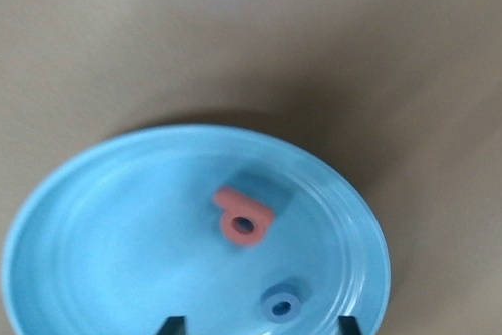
State the lateral offset of the blue plate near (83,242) with respect to the gripper tips. left: 97 mm
Work out how far the blue plate is from the camera's viewpoint. ~205 mm
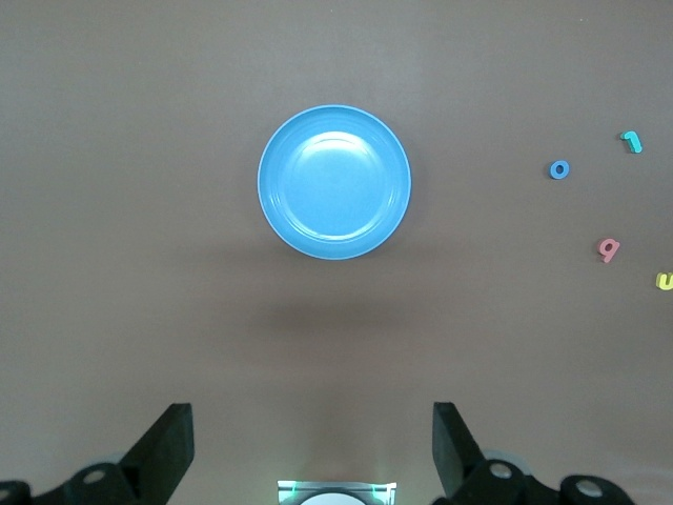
State the lateral offset of the blue plate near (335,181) with respect to the gripper tips. right: 4 mm
Work out how far the blue plate is from the camera's viewpoint. ~544 mm
